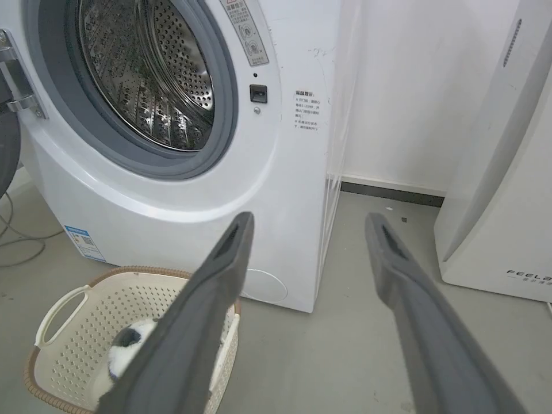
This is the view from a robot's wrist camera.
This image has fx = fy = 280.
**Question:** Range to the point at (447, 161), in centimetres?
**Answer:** Around 81.4 cm

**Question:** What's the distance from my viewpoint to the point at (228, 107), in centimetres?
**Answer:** Around 39.1 cm

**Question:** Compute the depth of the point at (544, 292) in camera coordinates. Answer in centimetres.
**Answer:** Around 57.7 cm

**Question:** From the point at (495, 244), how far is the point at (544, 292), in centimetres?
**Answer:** Around 20.5 cm

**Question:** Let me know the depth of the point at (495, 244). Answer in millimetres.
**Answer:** Around 538 mm

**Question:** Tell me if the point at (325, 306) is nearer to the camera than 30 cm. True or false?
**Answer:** False

